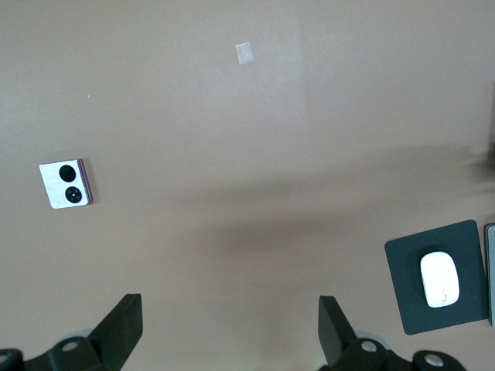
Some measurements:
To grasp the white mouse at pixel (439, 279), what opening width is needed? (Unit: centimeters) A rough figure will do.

6 cm wide.

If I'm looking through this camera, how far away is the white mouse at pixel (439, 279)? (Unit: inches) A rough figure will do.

It's roughly 21 in from the lens.

